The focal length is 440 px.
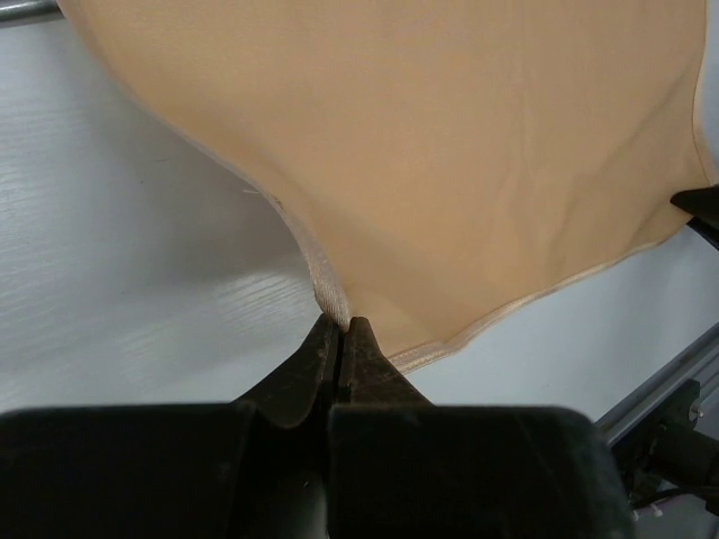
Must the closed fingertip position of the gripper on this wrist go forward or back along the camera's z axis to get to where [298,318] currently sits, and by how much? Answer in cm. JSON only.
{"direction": "forward", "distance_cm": 7.7}

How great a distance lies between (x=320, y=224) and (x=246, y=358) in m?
0.076

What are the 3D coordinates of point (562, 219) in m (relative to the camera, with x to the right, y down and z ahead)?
(0.147, -0.041, 0.321)

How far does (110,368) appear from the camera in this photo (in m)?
0.184

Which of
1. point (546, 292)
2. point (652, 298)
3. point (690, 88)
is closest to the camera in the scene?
point (546, 292)

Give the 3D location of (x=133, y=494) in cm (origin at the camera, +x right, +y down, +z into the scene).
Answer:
(-1.6, 1.5, 3.0)

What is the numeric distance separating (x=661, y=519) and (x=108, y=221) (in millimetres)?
684

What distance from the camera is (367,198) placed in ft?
0.753

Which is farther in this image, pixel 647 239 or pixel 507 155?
pixel 647 239

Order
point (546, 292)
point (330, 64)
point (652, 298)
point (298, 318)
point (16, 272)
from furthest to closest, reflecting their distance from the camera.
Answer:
point (652, 298)
point (546, 292)
point (298, 318)
point (330, 64)
point (16, 272)

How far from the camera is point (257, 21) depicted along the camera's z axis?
0.181 meters

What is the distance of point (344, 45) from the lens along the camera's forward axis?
0.205 metres

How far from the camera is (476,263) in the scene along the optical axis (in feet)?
0.930

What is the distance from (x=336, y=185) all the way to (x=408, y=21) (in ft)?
0.300

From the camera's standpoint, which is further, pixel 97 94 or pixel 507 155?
pixel 507 155

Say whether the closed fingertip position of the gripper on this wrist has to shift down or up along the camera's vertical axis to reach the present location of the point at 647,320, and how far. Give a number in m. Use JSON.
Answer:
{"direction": "down", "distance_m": 0.029}

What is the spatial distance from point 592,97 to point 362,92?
0.196 meters

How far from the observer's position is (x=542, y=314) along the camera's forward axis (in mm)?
340

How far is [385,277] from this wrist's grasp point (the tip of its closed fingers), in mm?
101

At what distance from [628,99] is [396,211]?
9.21 inches

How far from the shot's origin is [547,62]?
28.0 cm

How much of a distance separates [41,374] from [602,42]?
0.384m

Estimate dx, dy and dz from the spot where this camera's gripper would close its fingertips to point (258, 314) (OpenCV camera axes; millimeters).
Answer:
(-45, 3, 65)

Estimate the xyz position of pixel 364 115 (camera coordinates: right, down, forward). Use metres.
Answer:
(0.001, -0.080, 0.219)

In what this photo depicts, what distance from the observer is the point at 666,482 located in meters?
0.521

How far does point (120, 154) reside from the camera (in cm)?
17.1

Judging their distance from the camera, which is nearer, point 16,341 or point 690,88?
point 16,341
